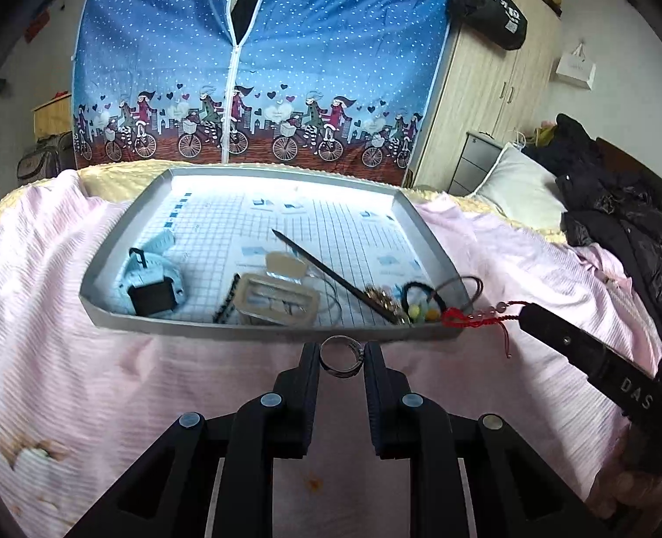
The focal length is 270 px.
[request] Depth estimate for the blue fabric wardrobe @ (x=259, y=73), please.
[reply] around 711 millimeters
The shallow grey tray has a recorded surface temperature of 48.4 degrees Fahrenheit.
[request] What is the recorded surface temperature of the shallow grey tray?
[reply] 48.4 degrees Fahrenheit.
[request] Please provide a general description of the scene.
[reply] The photograph shows a domestic room in which a shallow tray of small accessories rests on pink striped bedding, while a black gripper holds a ring in the foreground. Behind the bedding stands a blue fabric covering printed with cyclists and a snowy sky. A light wooden cabinet, a white pillow and a dark puffy garment are visible towards the right.
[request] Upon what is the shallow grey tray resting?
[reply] The tray is resting on a pink striped cloth.
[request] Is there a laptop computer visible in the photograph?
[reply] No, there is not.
